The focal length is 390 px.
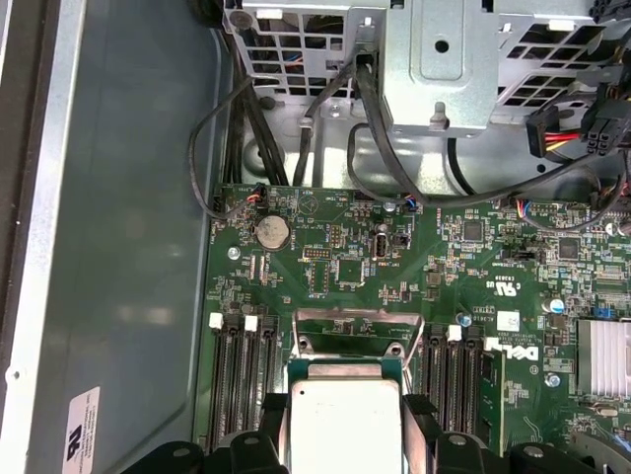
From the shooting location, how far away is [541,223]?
0.238 m

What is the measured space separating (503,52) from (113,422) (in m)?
0.242

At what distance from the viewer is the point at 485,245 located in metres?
0.238

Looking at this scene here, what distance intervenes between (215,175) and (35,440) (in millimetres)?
181

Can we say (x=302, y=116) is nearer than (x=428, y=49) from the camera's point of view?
No

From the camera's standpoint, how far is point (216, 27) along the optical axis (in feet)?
0.741

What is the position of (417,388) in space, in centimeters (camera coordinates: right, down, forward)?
(6.1, 8.6, 23.0)

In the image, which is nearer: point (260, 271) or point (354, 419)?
point (354, 419)

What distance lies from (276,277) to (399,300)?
0.076 m

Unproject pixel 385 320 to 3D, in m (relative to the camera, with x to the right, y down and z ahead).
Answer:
(0.043, 0.047, 0.235)

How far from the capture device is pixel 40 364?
0.304 ft

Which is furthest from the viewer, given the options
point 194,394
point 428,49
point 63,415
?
point 194,394

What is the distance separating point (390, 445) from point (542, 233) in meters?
0.171

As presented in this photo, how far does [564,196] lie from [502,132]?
0.057 metres

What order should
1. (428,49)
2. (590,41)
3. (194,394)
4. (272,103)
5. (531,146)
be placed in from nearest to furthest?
(428,49)
(590,41)
(531,146)
(194,394)
(272,103)

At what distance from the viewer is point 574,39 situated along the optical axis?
185 mm

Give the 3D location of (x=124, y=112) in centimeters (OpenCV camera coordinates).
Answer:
(-6.8, -4.7, 13.9)

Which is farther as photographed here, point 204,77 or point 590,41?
point 204,77

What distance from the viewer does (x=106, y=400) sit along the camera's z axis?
0.142 metres

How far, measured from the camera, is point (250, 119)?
259 millimetres

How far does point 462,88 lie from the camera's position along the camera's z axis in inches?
6.45

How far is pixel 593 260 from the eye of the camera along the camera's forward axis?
235 mm

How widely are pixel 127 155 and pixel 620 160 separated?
0.927 feet
